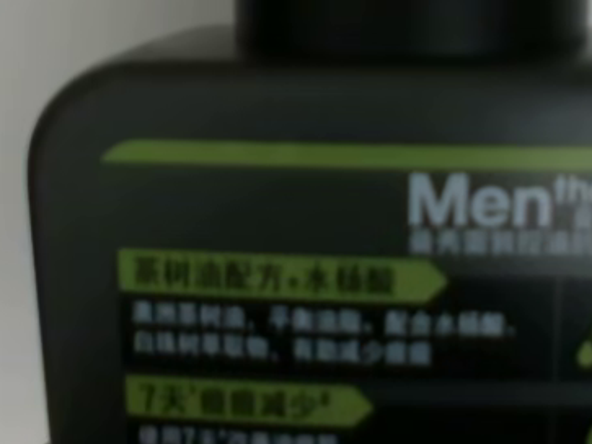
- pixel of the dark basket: Not in the image
- distance camera to the surface at (371, 116): 7.5 cm
- flat dark-green bottle (x, y): (410, 314)
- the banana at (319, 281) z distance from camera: Can't see any banana
